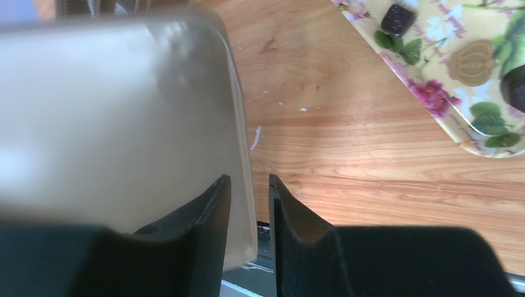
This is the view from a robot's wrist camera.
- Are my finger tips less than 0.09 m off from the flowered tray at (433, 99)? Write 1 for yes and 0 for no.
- 0
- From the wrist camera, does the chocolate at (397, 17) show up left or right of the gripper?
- Right.
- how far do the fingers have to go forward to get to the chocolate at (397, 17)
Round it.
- 0.11 m.
